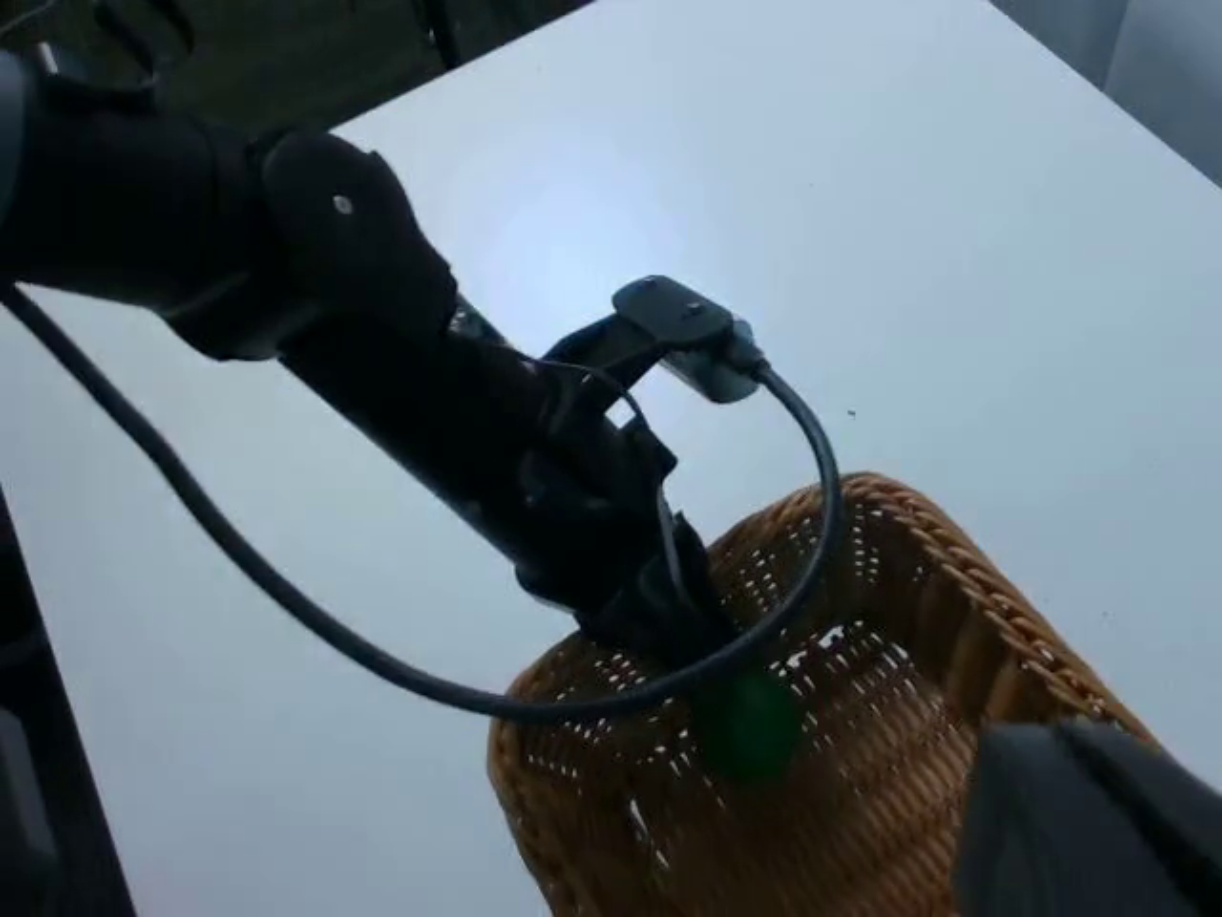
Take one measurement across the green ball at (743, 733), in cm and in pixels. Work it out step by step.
Physical size: about 4.8 cm
Opposite edges: (701, 752), (799, 708)
Size in the image = sqrt((799 - 701)^2 + (752 - 708)^2) = 107 px
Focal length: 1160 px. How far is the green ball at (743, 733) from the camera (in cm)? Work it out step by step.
Distance = focal length * physical size / size in the image = 1160 * 4.8 / 107 = 52.0 cm
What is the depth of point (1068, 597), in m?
0.565
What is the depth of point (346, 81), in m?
1.949
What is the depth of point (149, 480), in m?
0.677
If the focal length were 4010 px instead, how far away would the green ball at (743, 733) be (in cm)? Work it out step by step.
Distance = focal length * physical size / size in the image = 4010 * 4.8 / 107 = 179.9 cm
